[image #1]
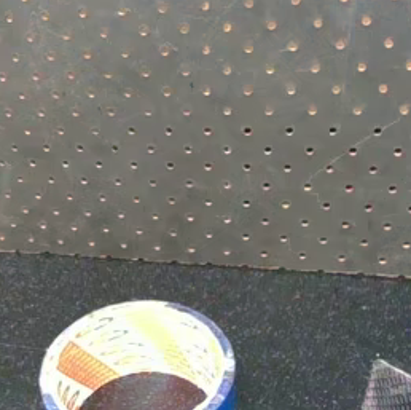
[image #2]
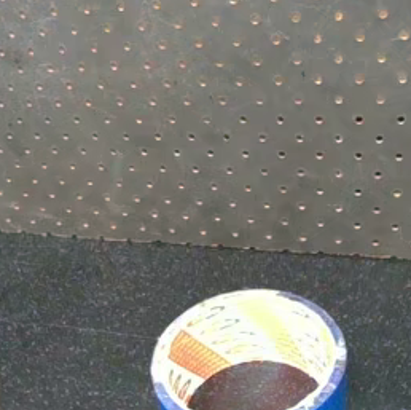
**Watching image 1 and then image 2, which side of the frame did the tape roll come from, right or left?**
left

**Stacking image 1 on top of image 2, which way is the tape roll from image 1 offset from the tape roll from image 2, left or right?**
left

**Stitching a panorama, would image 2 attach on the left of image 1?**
yes

